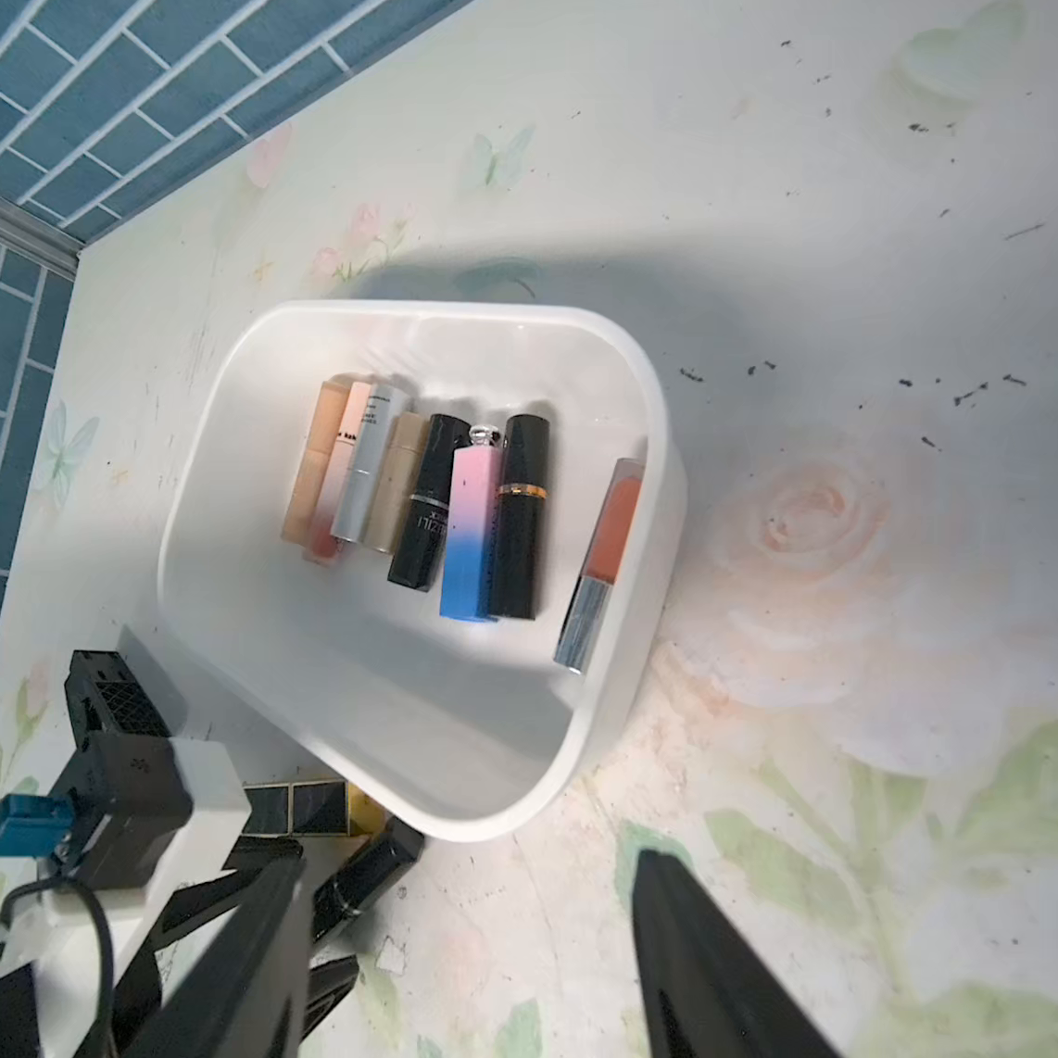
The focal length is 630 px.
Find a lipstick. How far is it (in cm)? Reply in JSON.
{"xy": [449, 431], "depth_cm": 29.3}
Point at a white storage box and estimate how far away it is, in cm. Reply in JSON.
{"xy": [443, 712], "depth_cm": 28.4}
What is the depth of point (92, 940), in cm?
17.7
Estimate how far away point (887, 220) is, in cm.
22.0
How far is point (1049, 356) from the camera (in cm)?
18.6
